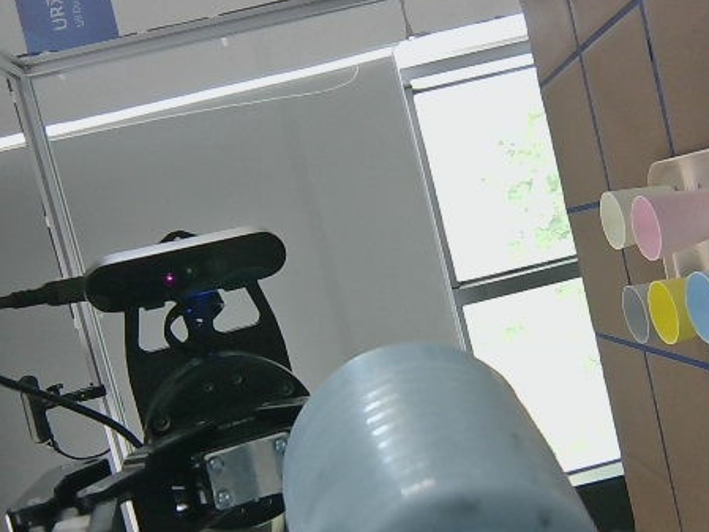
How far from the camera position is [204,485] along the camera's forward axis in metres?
0.248

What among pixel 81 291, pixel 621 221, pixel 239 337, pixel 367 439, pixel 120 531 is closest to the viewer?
pixel 367 439

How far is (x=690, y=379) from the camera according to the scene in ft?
3.263

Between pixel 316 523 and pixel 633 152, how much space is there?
3.218ft

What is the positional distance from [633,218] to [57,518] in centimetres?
77.1

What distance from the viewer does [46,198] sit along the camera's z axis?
53.56 inches

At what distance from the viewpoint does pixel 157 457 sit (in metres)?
0.249

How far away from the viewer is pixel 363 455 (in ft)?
0.470

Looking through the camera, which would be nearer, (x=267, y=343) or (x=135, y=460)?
(x=135, y=460)

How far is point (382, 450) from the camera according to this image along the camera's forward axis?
141mm

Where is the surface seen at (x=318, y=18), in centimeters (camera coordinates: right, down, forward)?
(-7.3, -51.2, 154.6)

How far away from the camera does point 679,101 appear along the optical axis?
0.854 meters

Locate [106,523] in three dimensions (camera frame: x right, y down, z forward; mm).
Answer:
(-71, 74, 211)

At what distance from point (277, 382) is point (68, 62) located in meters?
1.374

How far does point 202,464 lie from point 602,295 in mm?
1157

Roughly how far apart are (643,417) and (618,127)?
0.505 meters

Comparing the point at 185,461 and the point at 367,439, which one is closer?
the point at 367,439

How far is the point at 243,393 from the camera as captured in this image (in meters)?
0.303

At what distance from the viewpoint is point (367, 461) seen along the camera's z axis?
0.462ft

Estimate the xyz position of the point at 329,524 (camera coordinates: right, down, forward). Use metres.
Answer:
(-0.005, 0.048, 0.135)

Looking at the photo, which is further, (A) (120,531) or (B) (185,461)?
(B) (185,461)

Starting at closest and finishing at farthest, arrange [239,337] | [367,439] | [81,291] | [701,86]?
[367,439]
[81,291]
[239,337]
[701,86]
